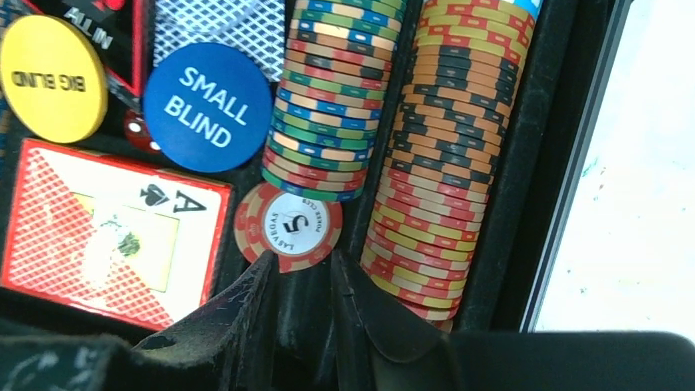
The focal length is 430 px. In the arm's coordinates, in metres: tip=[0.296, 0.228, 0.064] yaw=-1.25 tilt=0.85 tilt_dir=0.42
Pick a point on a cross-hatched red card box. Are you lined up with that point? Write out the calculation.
Cross-hatched red card box: pixel (116, 220)
Going straight down, the gripper lands at: (314, 247)
Offset right in the picture ≈ -0.080 m
Offset up in the picture ≈ 0.010 m
Picture right, in the arm's axes = (cos(yaw), sin(yaw)) = (cos(-1.25), sin(-1.25)) = (0.315, -0.949)
Picture up, in the arm's axes = (-sin(yaw), cos(yaw)) = (0.949, 0.315)
Move = offset right · picture right + offset up · picture up = -0.080 · (0.315, -0.949) + 0.010 · (0.949, 0.315) = (-0.016, 0.079) m
Target = tip + move = (0.296, 0.228) + (-0.016, 0.079) = (0.280, 0.307) m
Length of the move = √((-0.016)² + 0.079²) = 0.081 m
Lined up (within 0.02 m)? 0.081 ≥ 0.02, so no
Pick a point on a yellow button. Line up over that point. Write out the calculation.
Yellow button: pixel (51, 67)
Going straight down, the gripper lands at: (314, 247)
Offset right in the picture ≈ -0.099 m
Offset up in the picture ≈ 0.069 m
Picture right, in the arm's axes = (cos(yaw), sin(yaw)) = (cos(-1.25), sin(-1.25)) = (0.315, -0.949)
Picture up, in the arm's axes = (-sin(yaw), cos(yaw)) = (0.949, 0.315)
Move = offset right · picture right + offset up · picture up = -0.099 · (0.315, -0.949) + 0.069 · (0.949, 0.315) = (0.034, 0.116) m
Target = tip + move = (0.296, 0.228) + (0.034, 0.116) = (0.330, 0.344) m
Length of the move = √(0.034² + 0.116²) = 0.121 m
Lined up before moving (within 0.02 m)? 0.121 ≥ 0.02, so no
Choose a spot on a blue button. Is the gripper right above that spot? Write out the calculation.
Blue button: pixel (207, 94)
Going straight down, the gripper lands at: (314, 247)
Offset right in the picture ≈ -0.040 m
Offset up in the picture ≈ 0.058 m
Picture right, in the arm's axes = (cos(yaw), sin(yaw)) = (cos(-1.25), sin(-1.25)) = (0.315, -0.949)
Picture up, in the arm's axes = (-sin(yaw), cos(yaw)) = (0.949, 0.315)
Move = offset right · picture right + offset up · picture up = -0.040 · (0.315, -0.949) + 0.058 · (0.949, 0.315) = (0.042, 0.056) m
Target = tip + move = (0.296, 0.228) + (0.042, 0.056) = (0.338, 0.284) m
Length of the move = √(0.042² + 0.056²) = 0.070 m
Lined up (within 0.02 m)? 0.070 ≥ 0.02, so no
